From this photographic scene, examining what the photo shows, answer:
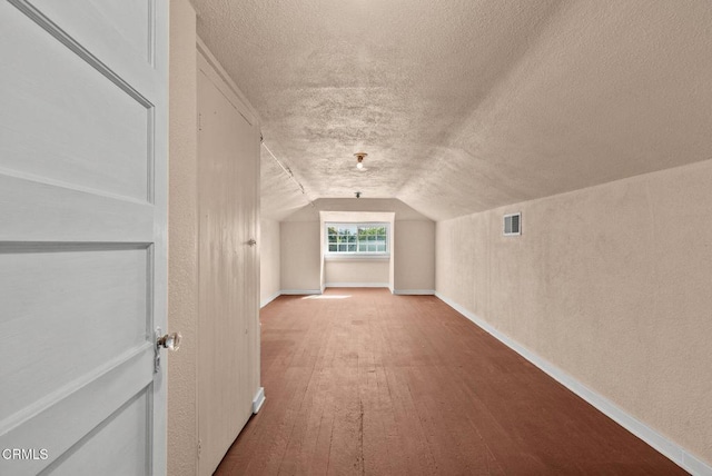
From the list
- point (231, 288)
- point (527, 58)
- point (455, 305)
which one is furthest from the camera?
point (455, 305)

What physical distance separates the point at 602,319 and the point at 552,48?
1946 mm

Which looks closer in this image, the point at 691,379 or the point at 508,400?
the point at 691,379

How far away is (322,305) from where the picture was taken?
681 centimetres

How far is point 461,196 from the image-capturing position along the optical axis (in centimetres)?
475

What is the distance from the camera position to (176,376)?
134 centimetres

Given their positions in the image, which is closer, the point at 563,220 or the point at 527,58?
the point at 527,58

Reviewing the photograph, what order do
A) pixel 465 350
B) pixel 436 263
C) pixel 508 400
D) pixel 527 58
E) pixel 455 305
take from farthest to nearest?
1. pixel 436 263
2. pixel 455 305
3. pixel 465 350
4. pixel 508 400
5. pixel 527 58

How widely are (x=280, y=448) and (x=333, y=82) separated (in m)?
2.14

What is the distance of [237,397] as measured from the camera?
220 centimetres

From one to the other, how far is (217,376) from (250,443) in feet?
1.99

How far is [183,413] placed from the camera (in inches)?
55.3

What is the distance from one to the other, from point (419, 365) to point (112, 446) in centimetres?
311

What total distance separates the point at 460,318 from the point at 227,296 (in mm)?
4487

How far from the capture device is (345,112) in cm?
256

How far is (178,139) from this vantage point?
1.35 m

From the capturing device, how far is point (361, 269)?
9398 millimetres

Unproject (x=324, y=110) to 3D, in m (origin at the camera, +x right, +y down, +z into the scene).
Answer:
(-0.22, -0.88, 2.52)

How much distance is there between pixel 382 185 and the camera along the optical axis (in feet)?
18.4

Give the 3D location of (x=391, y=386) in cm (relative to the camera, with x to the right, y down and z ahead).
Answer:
(29, 124, 304)

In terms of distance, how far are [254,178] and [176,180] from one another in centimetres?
126

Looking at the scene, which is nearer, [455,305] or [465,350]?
[465,350]

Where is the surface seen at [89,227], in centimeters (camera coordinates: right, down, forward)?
(-50, -2, 68)
